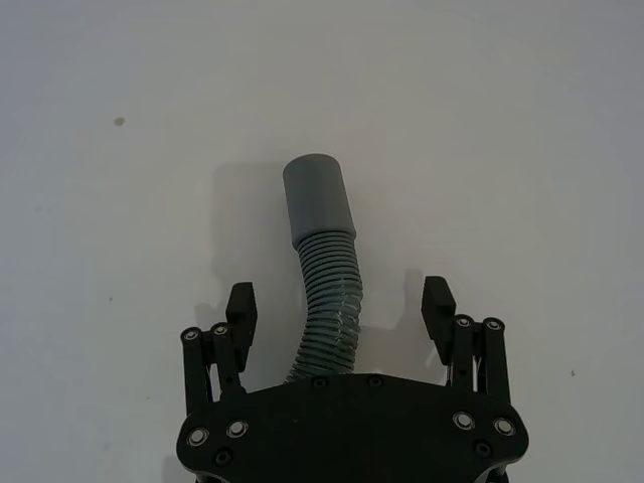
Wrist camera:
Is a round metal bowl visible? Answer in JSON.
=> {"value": false}
